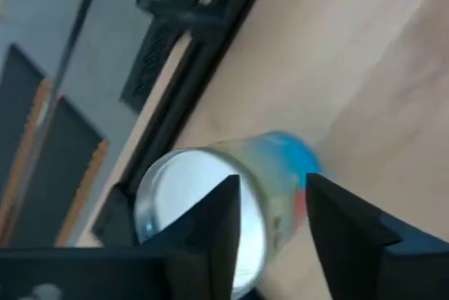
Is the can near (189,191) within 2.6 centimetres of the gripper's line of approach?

no

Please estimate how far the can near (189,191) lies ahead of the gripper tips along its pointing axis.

3.5 centimetres

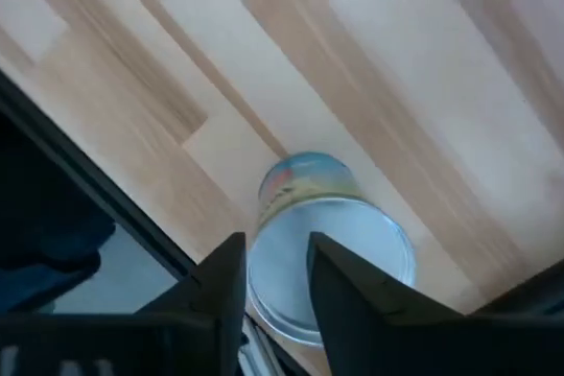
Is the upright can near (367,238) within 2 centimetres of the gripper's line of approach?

no

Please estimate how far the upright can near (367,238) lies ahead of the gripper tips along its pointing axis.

1.4 centimetres

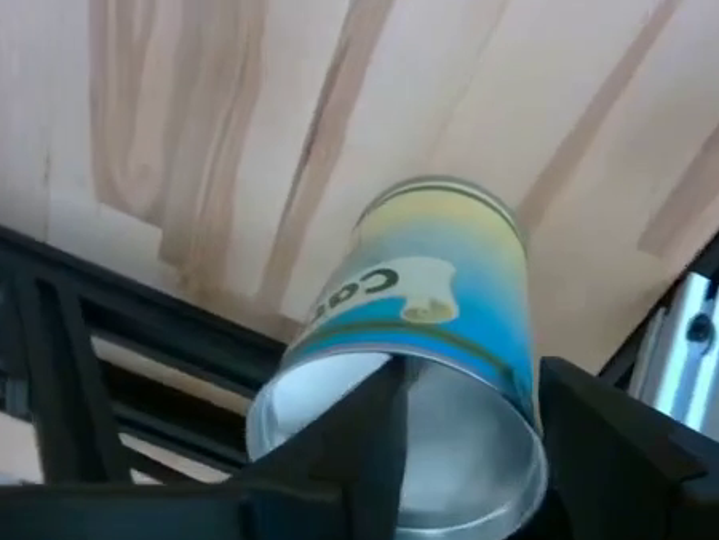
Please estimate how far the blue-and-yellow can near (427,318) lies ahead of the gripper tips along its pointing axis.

1.0 centimetres

